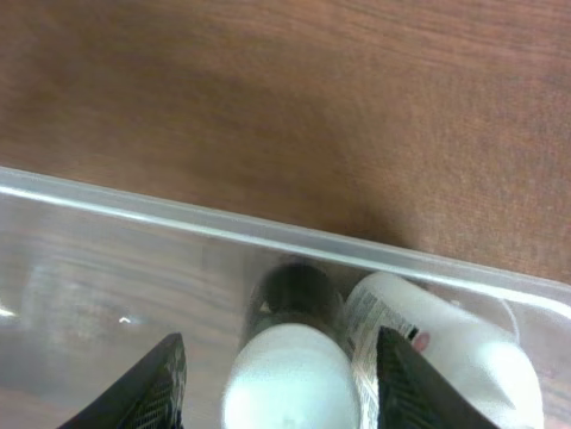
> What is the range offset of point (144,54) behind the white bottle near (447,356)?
9.8 cm.
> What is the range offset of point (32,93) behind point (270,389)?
11.8 cm.
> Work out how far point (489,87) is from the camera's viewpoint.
19.6 cm.
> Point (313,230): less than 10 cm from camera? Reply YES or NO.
NO.
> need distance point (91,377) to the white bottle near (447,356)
18.5 cm.
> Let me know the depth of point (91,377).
20.1 cm.
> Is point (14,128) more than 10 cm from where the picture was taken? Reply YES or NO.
YES.
